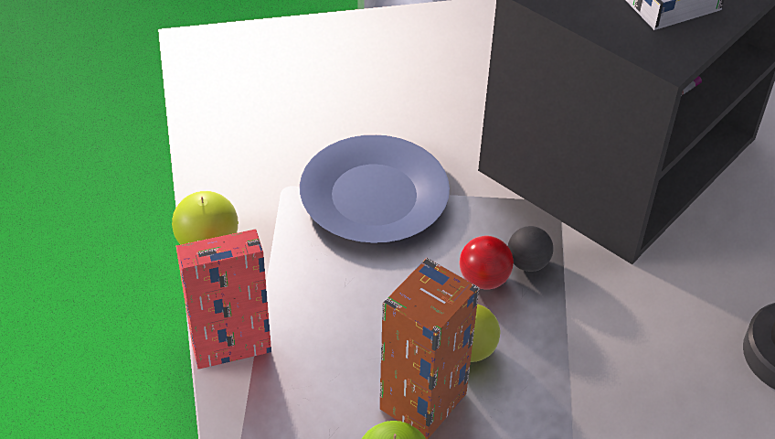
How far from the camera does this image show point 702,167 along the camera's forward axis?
65.13 inches

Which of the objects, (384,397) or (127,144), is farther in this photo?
(127,144)

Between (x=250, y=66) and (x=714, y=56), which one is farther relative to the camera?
(x=250, y=66)

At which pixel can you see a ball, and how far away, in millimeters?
[531,248], 1499 millimeters

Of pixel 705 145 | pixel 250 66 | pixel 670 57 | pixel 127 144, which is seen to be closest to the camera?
pixel 670 57

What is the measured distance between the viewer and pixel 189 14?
10.599 ft

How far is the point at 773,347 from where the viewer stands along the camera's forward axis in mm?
1423

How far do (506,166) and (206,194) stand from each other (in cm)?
39.9

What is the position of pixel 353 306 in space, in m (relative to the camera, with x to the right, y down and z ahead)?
(-0.042, 0.107, 1.495)

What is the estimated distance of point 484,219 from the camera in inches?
62.92

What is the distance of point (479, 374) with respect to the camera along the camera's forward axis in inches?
56.33

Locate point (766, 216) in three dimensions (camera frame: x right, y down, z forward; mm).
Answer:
(503, -4, 1614)

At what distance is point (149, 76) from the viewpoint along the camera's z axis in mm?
3058

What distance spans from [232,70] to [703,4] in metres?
0.71

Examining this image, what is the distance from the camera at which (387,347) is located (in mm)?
1299

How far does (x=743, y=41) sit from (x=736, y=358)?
436mm

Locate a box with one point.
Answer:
[226,297]

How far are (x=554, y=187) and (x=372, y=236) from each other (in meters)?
0.24

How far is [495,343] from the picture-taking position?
4.643 feet
